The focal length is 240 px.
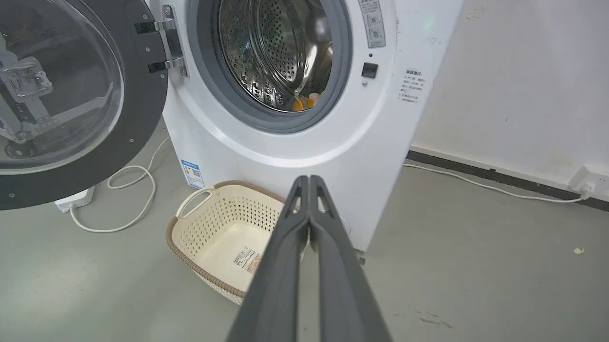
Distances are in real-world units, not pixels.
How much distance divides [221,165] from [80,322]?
475mm

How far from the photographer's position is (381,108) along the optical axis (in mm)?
384

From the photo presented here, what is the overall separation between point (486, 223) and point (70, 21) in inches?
43.54

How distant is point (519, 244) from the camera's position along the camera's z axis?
68.9 centimetres

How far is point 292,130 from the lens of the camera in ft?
1.652

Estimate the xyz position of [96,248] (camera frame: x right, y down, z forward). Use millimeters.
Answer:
(-580, 222, 630)

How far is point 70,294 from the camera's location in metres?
0.531

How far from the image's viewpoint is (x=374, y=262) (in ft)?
2.092

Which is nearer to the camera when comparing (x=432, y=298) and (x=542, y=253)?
(x=432, y=298)

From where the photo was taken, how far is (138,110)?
0.475m

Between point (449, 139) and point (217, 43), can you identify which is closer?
point (217, 43)

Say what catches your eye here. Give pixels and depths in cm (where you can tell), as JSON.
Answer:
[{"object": "looped white cable", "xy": [153, 184]}, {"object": "white wall", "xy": [523, 71], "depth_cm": 68.4}, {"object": "black skirting", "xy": [475, 170], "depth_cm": 90.8}, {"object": "socket", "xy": [587, 180]}, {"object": "small white box", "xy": [76, 199]}]

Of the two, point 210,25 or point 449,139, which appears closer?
point 210,25

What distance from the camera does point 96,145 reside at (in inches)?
15.00

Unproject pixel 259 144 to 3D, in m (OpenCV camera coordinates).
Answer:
(-0.108, -0.061, 0.566)

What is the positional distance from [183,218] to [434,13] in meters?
0.611

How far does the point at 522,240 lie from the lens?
70.0cm

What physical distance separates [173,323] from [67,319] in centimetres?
25.0
